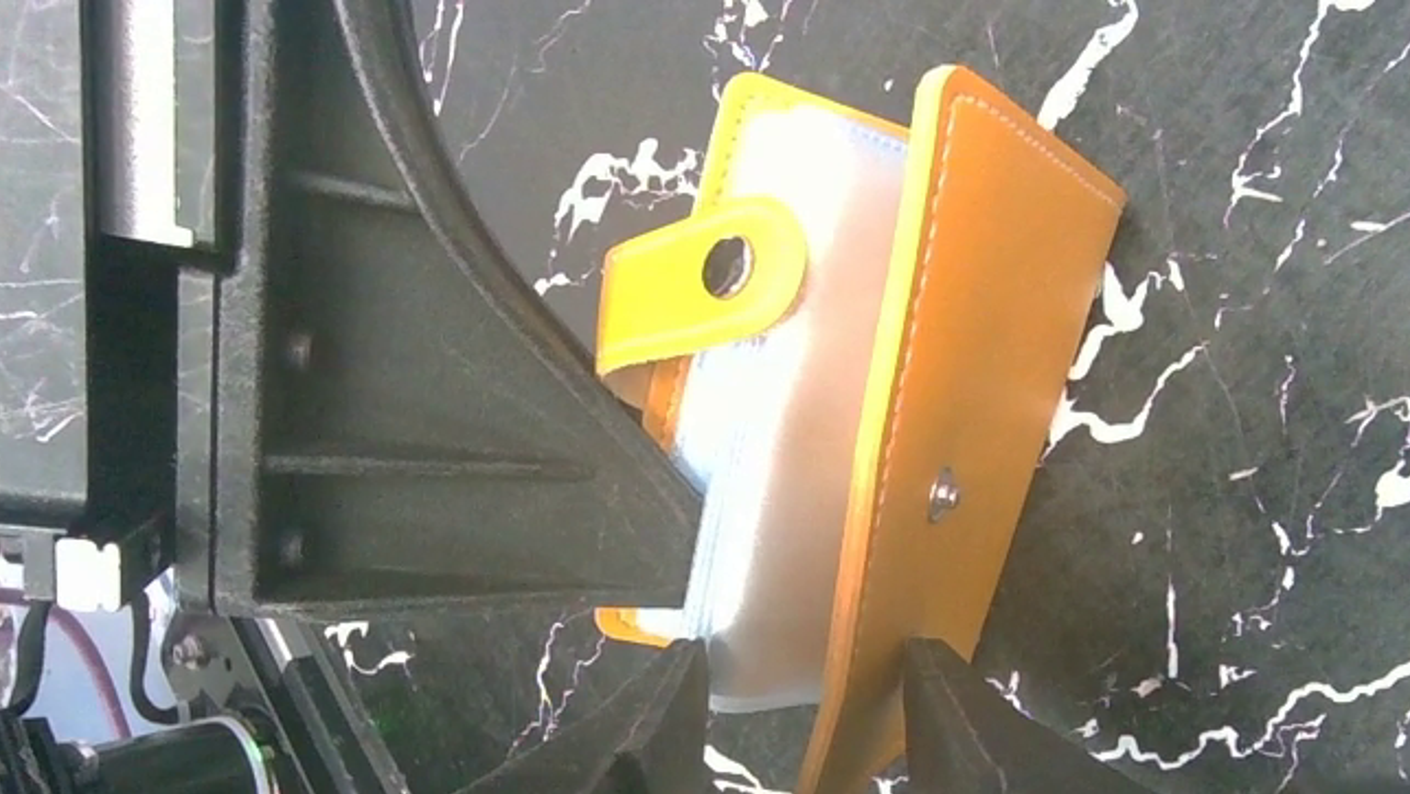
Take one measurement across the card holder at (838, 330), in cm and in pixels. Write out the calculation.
Real size: about 8.1 cm
Opposite edges: (598, 366), (1020, 509)
Size in pixels = sqrt((1020 - 598)^2 + (509 - 366)^2) = 446 px
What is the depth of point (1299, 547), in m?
0.16
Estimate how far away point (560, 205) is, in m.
0.27
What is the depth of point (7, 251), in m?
0.11
